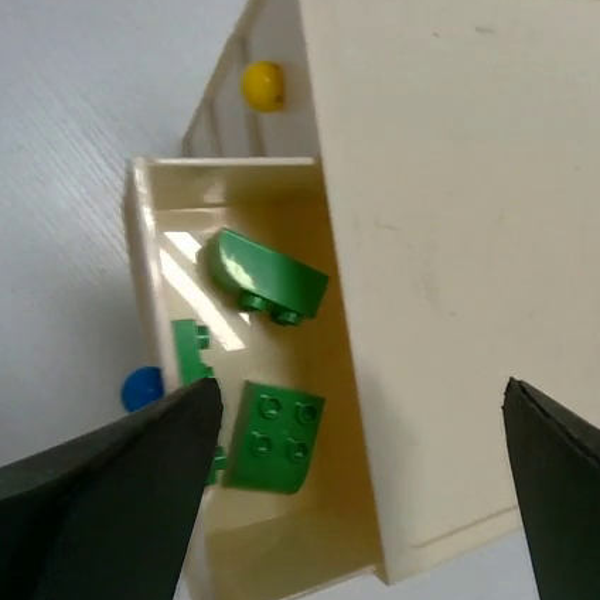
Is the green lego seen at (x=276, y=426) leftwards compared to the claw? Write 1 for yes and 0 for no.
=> 1
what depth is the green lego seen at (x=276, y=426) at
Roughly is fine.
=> 23 centimeters
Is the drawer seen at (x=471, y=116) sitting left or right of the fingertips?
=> right
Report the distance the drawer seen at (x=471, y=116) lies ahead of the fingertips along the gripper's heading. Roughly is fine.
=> 12 centimeters
